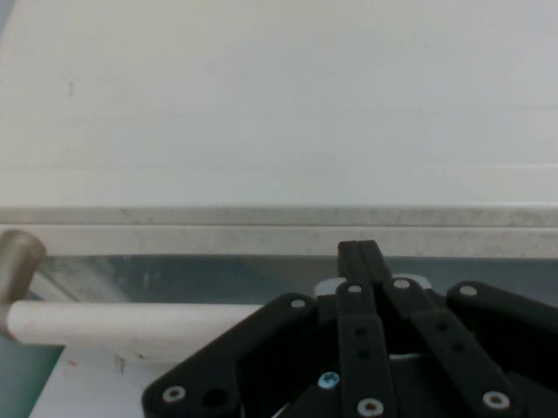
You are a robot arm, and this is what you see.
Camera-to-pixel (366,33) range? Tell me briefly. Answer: 275 millimetres from the camera.
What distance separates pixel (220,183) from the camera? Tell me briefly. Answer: It's 241 millimetres away.
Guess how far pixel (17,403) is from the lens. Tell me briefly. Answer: Approximately 527 millimetres.
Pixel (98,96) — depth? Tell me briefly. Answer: Close to 276 millimetres.
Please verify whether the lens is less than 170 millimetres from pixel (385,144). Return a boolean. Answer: false
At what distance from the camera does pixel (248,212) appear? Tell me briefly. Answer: Close to 235 millimetres.
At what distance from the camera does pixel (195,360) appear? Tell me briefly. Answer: Roughly 117 millimetres.
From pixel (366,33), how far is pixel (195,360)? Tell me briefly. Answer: 211 millimetres
